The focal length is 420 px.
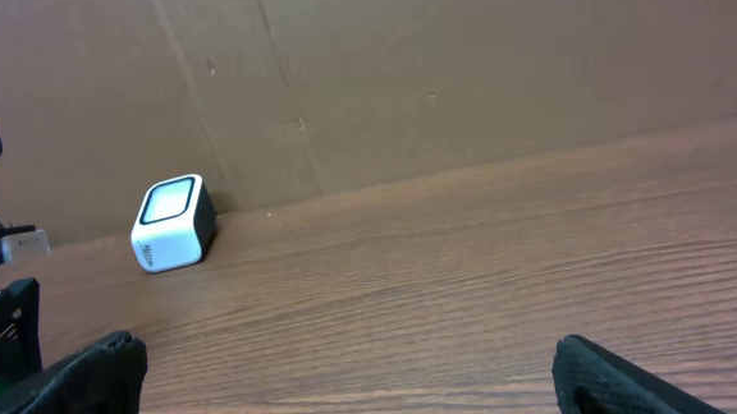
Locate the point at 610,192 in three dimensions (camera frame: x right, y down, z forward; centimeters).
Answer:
(26.9, -1.6, 46.4)

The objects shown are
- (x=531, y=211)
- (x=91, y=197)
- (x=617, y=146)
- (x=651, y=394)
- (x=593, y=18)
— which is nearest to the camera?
(x=651, y=394)

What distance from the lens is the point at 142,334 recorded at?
1.442 feet

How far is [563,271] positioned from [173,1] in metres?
0.577

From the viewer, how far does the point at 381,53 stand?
55.3 cm

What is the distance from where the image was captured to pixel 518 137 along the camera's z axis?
0.590 meters

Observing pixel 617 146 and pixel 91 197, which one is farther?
pixel 91 197

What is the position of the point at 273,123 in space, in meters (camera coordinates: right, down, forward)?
(-0.142, -0.125, 0.614)

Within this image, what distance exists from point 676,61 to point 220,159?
2.112 ft

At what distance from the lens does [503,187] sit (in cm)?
53.4

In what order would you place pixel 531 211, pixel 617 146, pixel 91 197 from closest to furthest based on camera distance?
pixel 531 211, pixel 617 146, pixel 91 197

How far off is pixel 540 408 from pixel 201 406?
0.838 feet

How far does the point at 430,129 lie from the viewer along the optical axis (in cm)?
59.6

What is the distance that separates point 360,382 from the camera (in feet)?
1.039

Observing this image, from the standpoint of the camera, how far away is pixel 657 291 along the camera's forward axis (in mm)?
326

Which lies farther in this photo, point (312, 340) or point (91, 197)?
point (91, 197)

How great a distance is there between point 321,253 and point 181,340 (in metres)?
0.176

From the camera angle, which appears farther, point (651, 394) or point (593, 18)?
point (593, 18)

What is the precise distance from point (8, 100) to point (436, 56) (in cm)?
67.4

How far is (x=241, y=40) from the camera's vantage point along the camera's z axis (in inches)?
22.11

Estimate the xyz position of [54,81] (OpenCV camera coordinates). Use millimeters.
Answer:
(-483, -194, 617)

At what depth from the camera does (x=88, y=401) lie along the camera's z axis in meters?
0.076

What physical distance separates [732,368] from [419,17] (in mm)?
464
